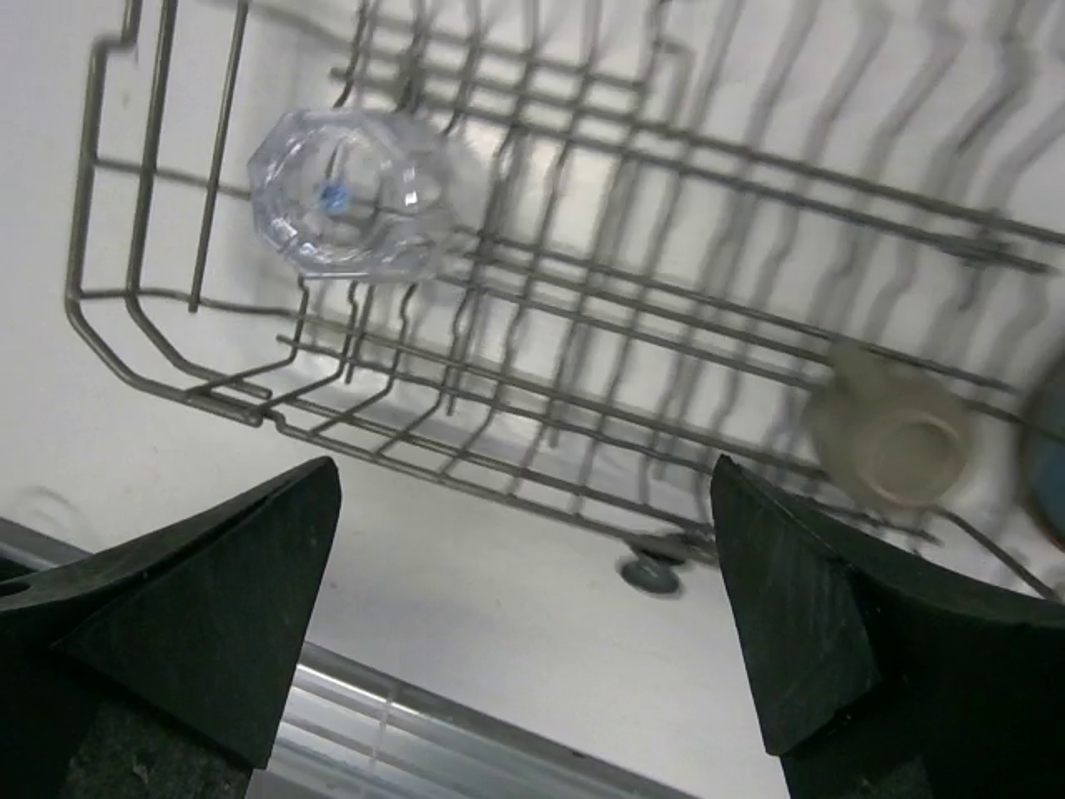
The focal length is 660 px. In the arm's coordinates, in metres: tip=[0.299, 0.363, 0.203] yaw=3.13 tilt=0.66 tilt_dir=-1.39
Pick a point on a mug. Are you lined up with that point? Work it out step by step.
Mug: pixel (891, 436)
Going straight down, the gripper lands at: (595, 347)
Error right in the picture: about 0.127 m
Error up in the picture: about -0.027 m
Picture right, in the arm's axes = (cos(yaw), sin(yaw)) = (cos(3.13), sin(3.13)) = (-1.000, 0.012)
Picture up, in the arm's axes = (-sin(yaw), cos(yaw)) = (-0.012, -1.000)
Move = error right * picture right + error up * picture up = 0.127 * (-1.000, 0.012) + (-0.027) * (-0.012, -1.000) = (-0.127, 0.029) m
Target = tip + move = (0.299, 0.363) + (-0.127, 0.029) = (0.172, 0.392) m
Distance to move = sqrt((-0.127)^2 + 0.029^2) = 0.130 m
Lined up (within 0.02 m)? 0.130 >= 0.02, so no
